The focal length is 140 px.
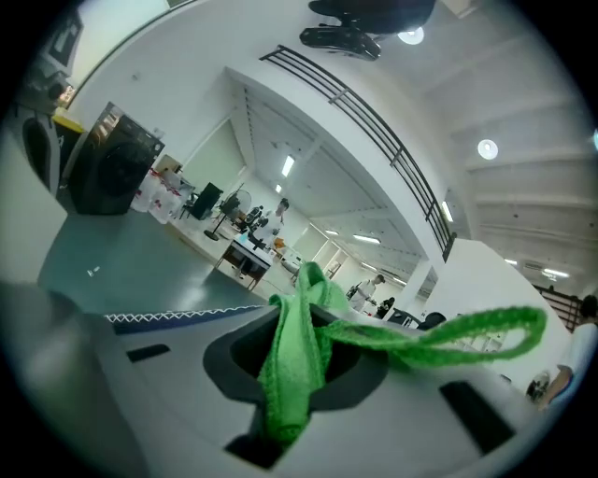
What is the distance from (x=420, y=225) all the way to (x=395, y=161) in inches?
49.87

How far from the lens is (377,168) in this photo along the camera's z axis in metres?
1.817

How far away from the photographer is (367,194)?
2636 millimetres

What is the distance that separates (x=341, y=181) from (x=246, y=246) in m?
2.391

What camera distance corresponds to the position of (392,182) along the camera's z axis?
6.220 feet

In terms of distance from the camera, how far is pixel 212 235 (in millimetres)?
3147

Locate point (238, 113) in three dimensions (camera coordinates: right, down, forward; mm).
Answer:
(-1337, -2830, 2464)

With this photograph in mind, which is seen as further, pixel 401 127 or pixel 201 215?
pixel 201 215

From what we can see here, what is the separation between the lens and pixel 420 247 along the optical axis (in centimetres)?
232.2

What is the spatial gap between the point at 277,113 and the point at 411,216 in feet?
10.051

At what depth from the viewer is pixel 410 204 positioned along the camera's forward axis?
2.026 m

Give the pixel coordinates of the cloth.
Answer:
(294, 365)

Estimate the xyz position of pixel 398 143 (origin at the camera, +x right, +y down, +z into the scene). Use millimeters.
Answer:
(1909, -1778, 2034)

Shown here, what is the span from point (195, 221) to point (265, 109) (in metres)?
3.105

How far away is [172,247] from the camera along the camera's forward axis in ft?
4.126

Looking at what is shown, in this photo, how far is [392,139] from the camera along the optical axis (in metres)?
2.028

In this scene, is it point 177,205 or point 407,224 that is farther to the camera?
point 407,224

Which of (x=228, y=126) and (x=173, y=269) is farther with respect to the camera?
(x=228, y=126)
